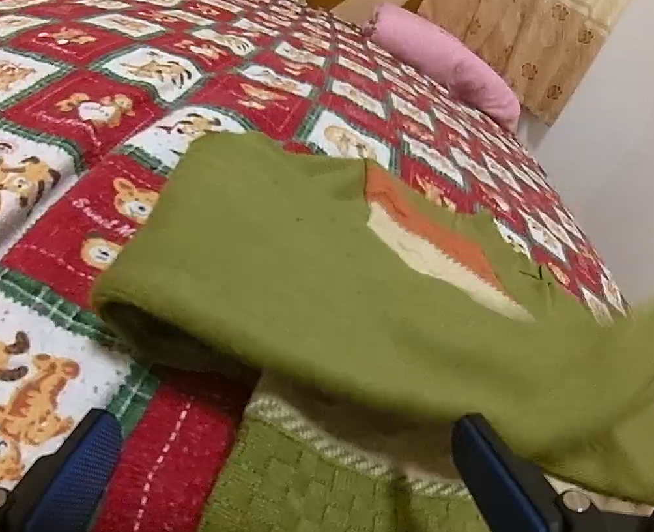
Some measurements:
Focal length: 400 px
Pick the nearer of the spot at <463, 169> and the spot at <75, 109>. spot at <75, 109>
How far away does the spot at <398, 35> sit from the point where this was shot? Report lengths in centimeters. Roughly is fine. 101
Report the depth value at the spot at <518, 46>. Report lengths in centimeters. Roughly is fine. 135
I need to know: is the spot at <399, 459> over 6 cm from the camera? Yes or no? Yes
Estimate the camera's range to the spot at <71, 103>. Report lengths in centimeters. Roughly is fine. 20
Please determine how far apart the spot at <398, 35> and the spot at <518, 46> are. Report lengths in centimeters. Roughly is fine. 73
How far does the camera sit from the spot at <525, 129>? Report lengths in centimeters. Roughly is fine. 165
